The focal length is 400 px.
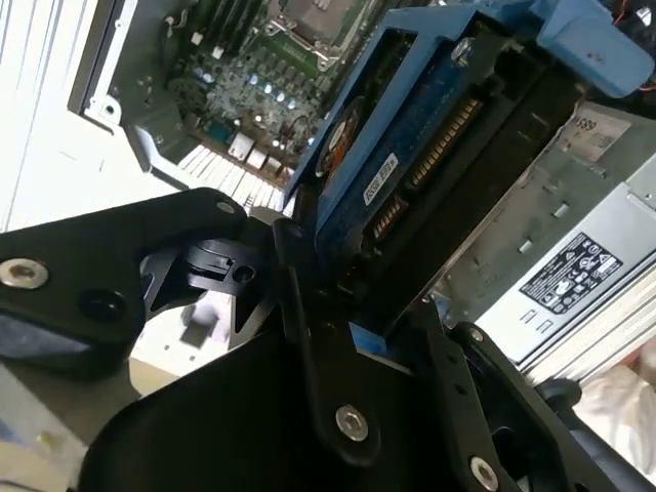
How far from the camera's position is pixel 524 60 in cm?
8.1

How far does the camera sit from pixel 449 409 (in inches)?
3.02

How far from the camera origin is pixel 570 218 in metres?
0.308

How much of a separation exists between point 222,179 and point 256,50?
0.145m

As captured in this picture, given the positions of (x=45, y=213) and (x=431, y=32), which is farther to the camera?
(x=45, y=213)

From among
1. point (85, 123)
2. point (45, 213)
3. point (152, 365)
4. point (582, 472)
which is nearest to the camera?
point (582, 472)

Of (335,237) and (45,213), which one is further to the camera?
(45,213)

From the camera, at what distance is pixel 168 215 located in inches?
3.59

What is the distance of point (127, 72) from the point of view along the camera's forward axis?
0.285 meters

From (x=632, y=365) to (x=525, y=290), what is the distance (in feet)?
2.460

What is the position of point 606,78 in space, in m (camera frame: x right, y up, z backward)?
(0.052, 0.032, -0.075)

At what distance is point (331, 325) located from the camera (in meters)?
0.083

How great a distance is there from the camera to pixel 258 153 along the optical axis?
39.2 centimetres

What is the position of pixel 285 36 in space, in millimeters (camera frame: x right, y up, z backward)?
(-40, 195, -367)

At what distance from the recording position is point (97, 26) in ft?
0.772

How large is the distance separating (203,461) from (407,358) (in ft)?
0.190

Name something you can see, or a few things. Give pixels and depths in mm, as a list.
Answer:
- disk (410,154): 98 mm

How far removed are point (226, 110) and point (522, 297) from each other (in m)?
0.323
